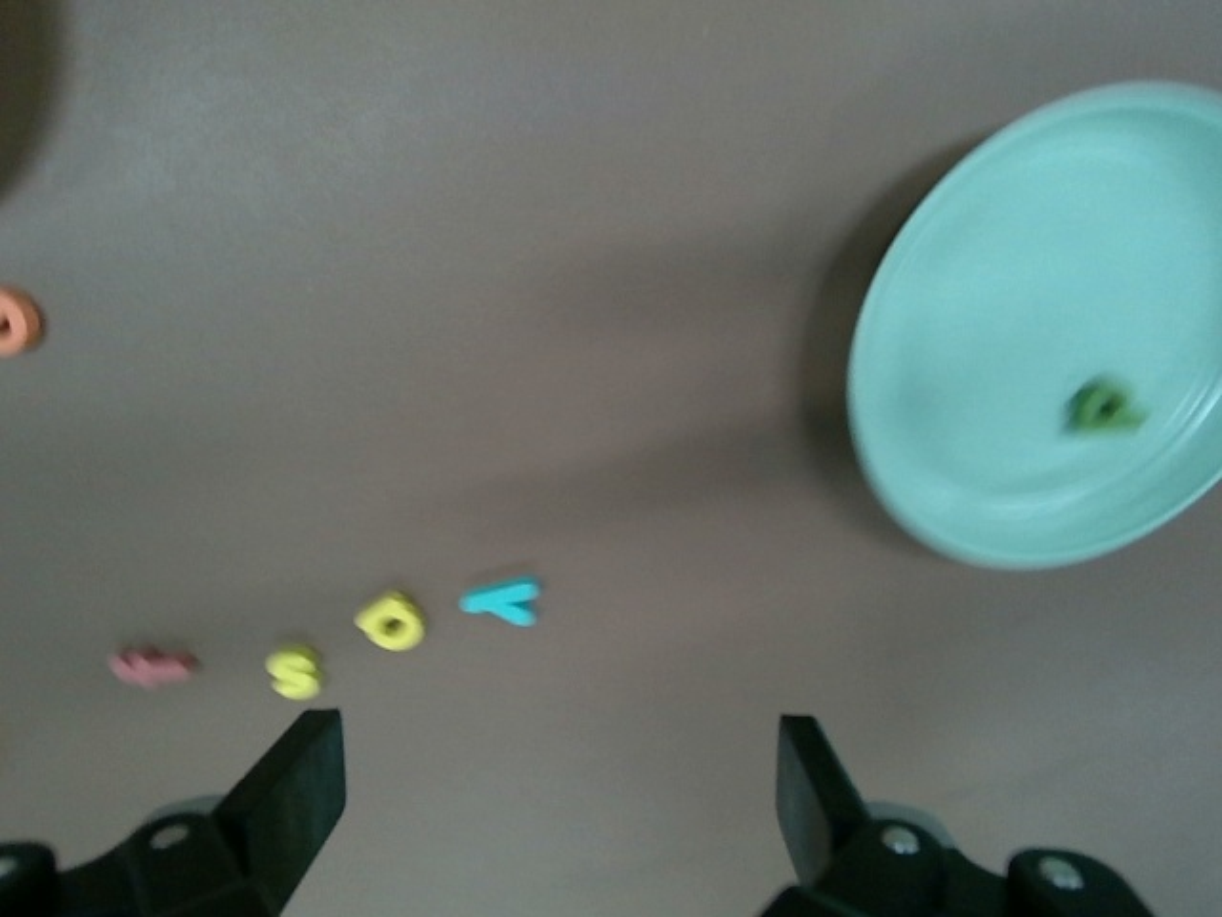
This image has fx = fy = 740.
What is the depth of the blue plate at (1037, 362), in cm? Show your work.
Actual size ≈ 19.7 cm
Edges: (1034, 111), (1034, 566)
Size in pixels = 566 − 111 = 455 px
Distance from the camera = focal length × actual size ÷ size in pixels = 740 × 19.7 ÷ 455 = 32.0 cm
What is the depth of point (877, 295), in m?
0.294
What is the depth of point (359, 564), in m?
0.346
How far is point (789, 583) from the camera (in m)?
0.367
